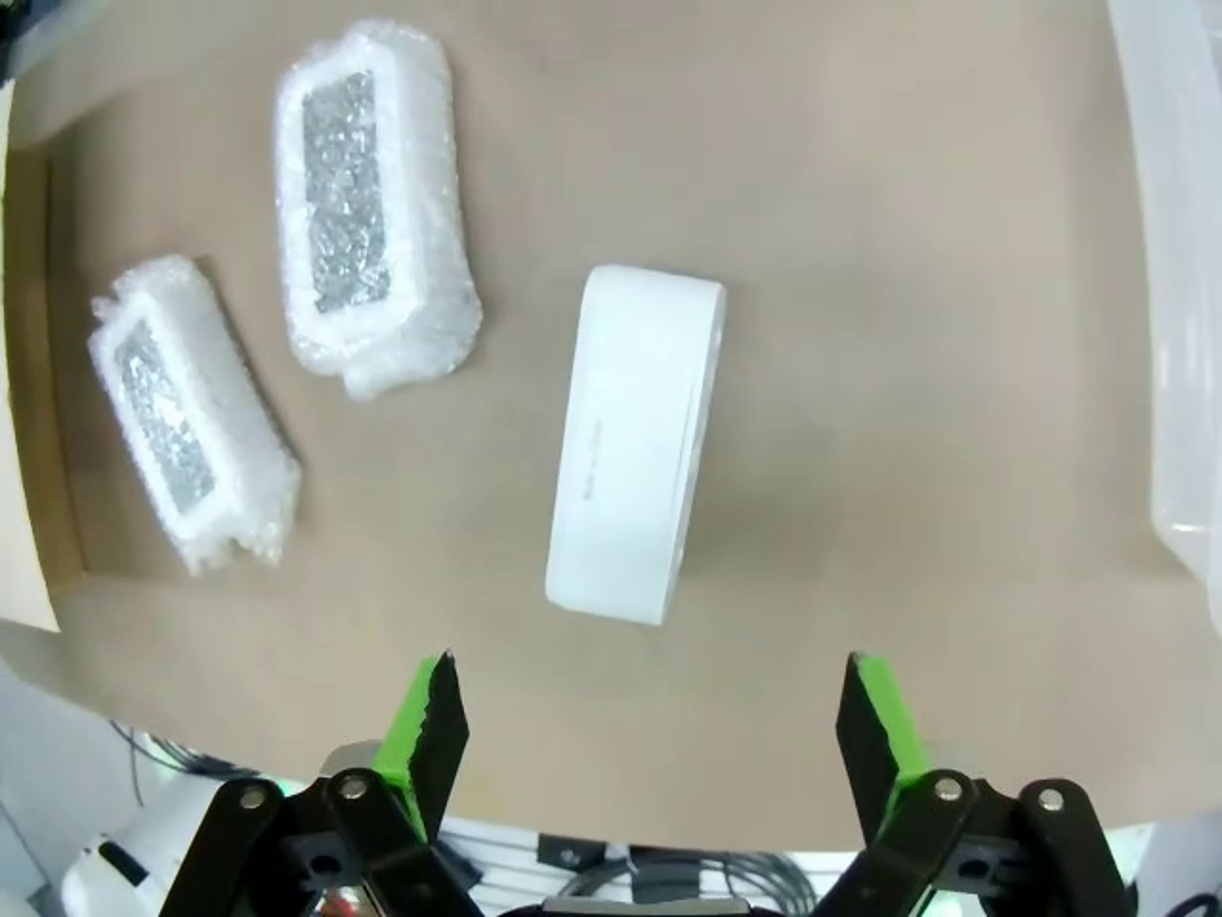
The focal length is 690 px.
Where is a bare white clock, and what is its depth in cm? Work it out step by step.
Position in the image: (634, 440)
Edge pixels: (602, 615), (659, 272)
Size in the image = sqrt((659 - 602)^2 + (615 - 272)^2) = 348 px
Physical size: about 12.9 cm
Distance = focal length * physical size / size in the image = 690 * 12.9 / 348 = 25.6 cm
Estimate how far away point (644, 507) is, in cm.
24.8
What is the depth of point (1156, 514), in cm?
26.8
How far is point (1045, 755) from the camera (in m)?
0.303
